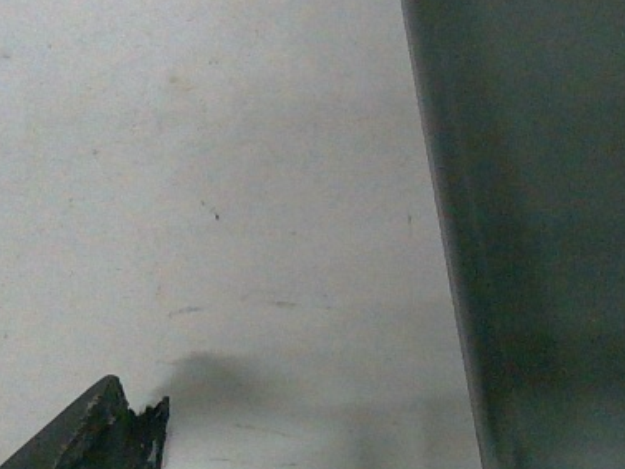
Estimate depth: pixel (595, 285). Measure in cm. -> 10.9 centimeters
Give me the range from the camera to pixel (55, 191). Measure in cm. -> 13.2 centimeters
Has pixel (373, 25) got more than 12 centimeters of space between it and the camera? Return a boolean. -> true
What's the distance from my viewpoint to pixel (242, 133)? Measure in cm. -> 13.7 centimeters
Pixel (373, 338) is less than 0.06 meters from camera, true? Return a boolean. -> false
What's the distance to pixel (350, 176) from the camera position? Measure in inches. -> 5.0 inches
